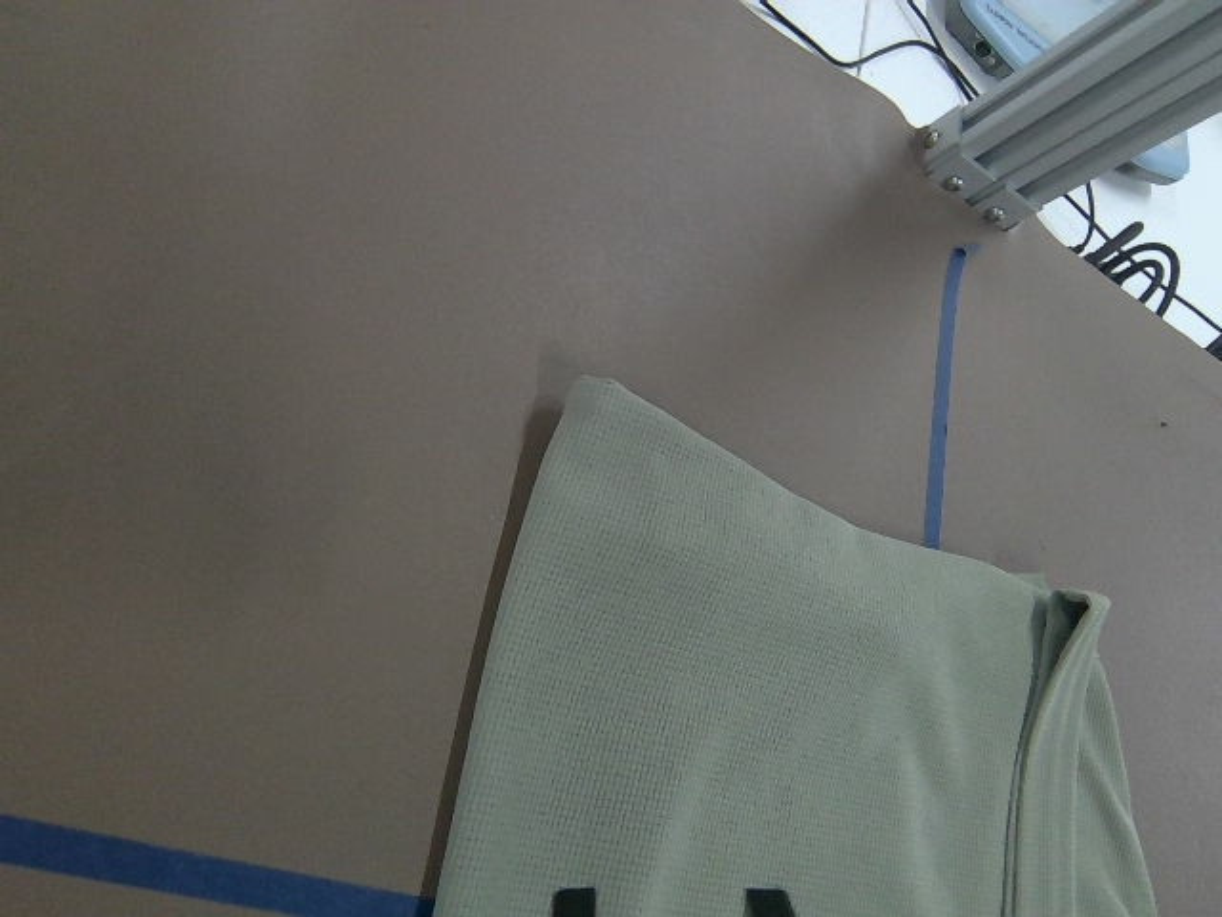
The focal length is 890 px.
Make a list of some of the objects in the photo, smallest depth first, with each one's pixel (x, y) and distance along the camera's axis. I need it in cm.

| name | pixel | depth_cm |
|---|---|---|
| blue tape strip | [23, 843] | 20.7 |
| green cloth | [703, 684] | 31.2 |
| blue tape strip | [951, 291] | 44.9 |

